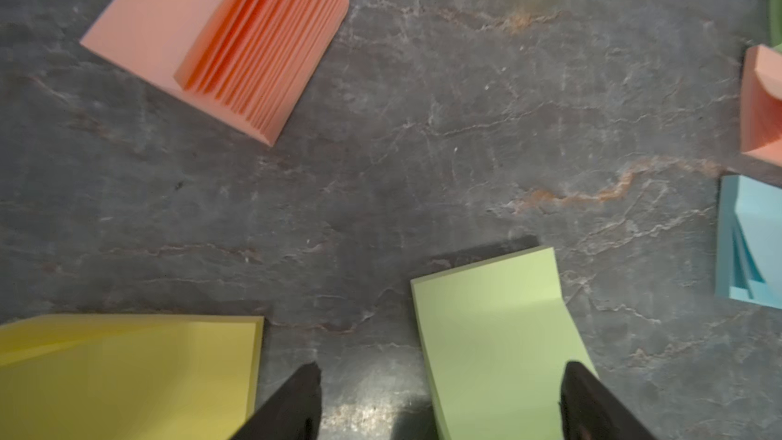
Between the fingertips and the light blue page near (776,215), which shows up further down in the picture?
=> the fingertips
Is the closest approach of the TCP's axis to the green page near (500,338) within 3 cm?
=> no
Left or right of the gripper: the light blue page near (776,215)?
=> right
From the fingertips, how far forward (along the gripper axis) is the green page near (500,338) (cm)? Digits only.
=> 4.2
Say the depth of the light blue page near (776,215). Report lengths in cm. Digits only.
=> 21.0
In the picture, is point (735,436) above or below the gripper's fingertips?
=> below
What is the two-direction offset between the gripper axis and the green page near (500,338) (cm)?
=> right by 3.1, down by 3.0
